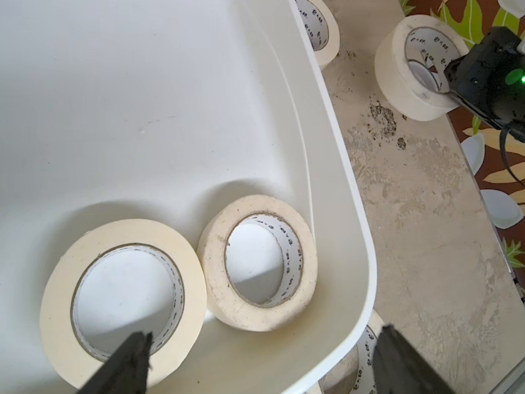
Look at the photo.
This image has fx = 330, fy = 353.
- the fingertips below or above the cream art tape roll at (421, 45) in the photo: Below
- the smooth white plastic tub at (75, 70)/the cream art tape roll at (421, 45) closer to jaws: The smooth white plastic tub
